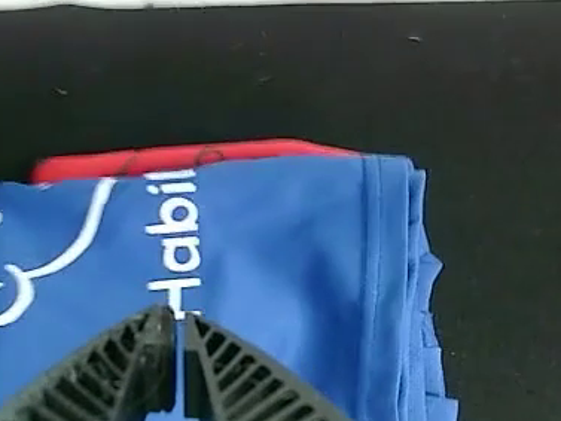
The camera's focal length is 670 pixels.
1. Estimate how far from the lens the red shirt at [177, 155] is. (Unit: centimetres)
About 30.8 centimetres from the camera.
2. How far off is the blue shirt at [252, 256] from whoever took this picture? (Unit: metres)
I'd estimate 0.263 metres.
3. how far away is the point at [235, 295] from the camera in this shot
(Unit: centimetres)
It's about 25.6 centimetres away.
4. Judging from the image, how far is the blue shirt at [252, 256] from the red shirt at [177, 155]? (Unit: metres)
Straight line: 0.072 metres.
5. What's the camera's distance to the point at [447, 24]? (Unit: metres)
Its depth is about 0.422 metres.
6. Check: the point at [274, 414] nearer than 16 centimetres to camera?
Yes
